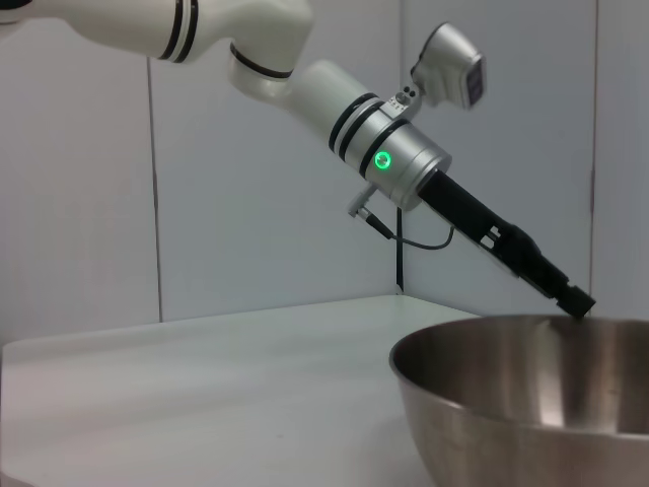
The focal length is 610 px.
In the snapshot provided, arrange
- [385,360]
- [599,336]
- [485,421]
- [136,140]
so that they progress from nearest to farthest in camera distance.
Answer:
[485,421] → [599,336] → [385,360] → [136,140]

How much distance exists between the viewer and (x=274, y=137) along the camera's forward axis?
889 mm

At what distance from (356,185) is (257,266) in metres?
0.206

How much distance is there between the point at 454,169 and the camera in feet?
2.888

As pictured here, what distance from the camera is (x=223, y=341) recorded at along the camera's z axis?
0.740 metres

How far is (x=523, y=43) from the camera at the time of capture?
0.745 meters

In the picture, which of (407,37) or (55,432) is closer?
(55,432)

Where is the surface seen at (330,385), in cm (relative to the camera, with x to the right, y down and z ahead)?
(-0.1, 13.3, 58.4)

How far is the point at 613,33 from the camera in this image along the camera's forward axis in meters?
0.638

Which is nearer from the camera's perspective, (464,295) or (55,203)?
(55,203)

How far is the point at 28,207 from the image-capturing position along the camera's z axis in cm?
74.7

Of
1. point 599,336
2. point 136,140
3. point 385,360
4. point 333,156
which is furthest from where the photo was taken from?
point 333,156

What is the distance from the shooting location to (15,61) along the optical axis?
725mm

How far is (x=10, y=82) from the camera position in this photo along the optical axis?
72.5 cm

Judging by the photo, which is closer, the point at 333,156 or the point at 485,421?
the point at 485,421

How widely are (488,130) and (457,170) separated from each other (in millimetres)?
82

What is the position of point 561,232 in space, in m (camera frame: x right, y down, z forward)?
(0.269, -0.014, 0.724)

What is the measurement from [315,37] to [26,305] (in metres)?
0.538

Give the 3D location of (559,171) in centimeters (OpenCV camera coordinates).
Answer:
(26.4, -8.5, 71.8)

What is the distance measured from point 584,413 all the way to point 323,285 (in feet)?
1.821

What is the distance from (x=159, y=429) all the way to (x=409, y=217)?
0.607m

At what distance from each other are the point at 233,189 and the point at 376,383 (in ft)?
1.288

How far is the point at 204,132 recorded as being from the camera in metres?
0.837
